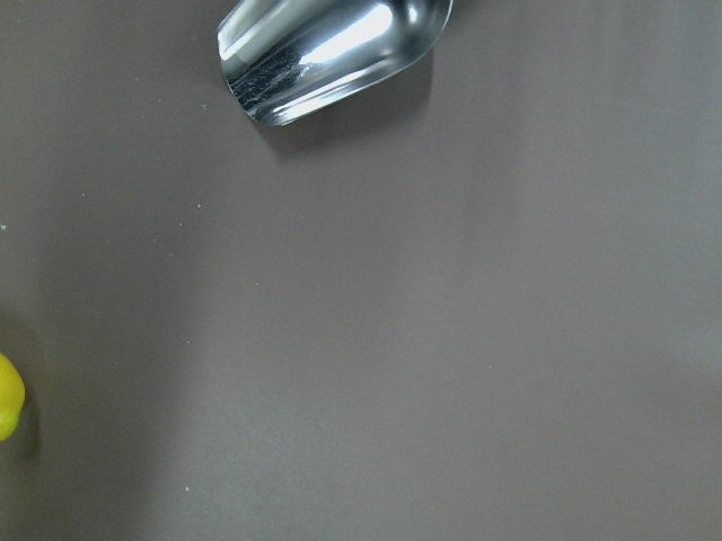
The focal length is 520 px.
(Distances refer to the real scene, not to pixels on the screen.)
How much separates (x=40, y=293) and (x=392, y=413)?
23.5 centimetres

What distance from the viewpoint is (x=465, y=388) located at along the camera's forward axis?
0.35 m

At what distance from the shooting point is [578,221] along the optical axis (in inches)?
14.07

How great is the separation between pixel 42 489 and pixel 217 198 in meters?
0.21

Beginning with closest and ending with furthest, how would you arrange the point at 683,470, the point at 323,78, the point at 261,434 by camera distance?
the point at 323,78 < the point at 261,434 < the point at 683,470

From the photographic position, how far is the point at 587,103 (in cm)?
35.7

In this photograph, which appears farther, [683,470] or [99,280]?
[683,470]

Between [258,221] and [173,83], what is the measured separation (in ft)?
0.33

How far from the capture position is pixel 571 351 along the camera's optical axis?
0.36 m

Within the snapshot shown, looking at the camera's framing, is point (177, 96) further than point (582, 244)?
No

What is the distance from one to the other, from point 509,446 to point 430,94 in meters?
0.24

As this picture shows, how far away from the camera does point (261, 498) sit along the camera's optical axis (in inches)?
13.29

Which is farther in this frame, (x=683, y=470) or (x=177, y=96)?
(x=683, y=470)

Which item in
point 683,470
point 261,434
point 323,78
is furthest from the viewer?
point 683,470

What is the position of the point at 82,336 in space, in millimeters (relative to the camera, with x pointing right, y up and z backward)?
(-174, -42, -325)

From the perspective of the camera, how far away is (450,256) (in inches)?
13.73

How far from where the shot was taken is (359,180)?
342 millimetres

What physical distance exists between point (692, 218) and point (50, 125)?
0.43m

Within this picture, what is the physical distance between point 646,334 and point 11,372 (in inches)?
15.91

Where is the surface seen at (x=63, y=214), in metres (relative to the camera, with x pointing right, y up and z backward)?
(-0.185, 0.034, -0.323)

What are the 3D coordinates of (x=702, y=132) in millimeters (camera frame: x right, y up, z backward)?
(239, 96, -366)

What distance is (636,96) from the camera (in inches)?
14.20

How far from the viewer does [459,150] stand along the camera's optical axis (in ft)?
1.14
